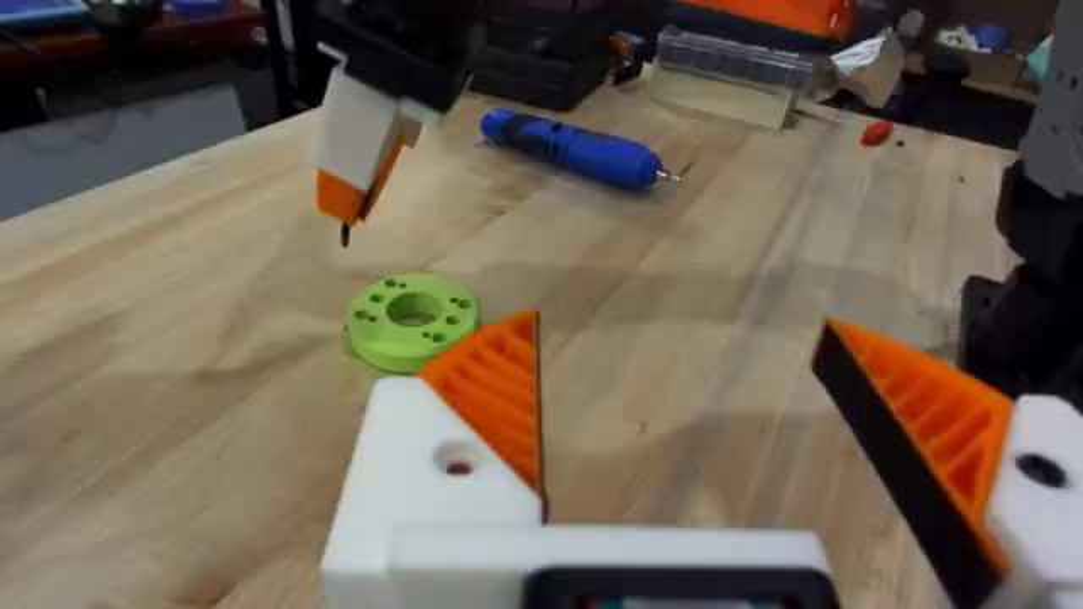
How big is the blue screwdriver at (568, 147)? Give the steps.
Real size ≈ 22.3 cm
Edge pixels: (480, 122), (677, 179)
Size in the image = √((677 − 480)² + (179 − 122)²) = 205 px
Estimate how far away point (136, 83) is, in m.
1.352
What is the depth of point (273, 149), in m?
0.644
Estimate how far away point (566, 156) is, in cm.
63.4
